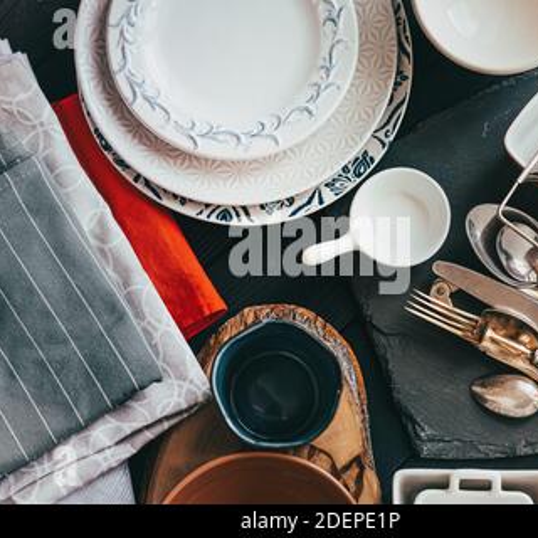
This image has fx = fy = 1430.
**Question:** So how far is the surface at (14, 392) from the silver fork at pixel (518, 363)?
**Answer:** About 37.2 centimetres apart.

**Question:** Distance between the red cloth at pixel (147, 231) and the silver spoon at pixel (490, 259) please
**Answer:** That's roughly 26.0 centimetres.

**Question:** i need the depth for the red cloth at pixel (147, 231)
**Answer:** It's roughly 106.8 centimetres from the lens.

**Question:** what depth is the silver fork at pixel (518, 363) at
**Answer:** Roughly 107.5 centimetres.

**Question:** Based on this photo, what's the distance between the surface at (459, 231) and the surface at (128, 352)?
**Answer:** My estimate is 27.1 centimetres.

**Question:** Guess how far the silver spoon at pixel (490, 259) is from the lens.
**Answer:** Close to 108.1 centimetres.

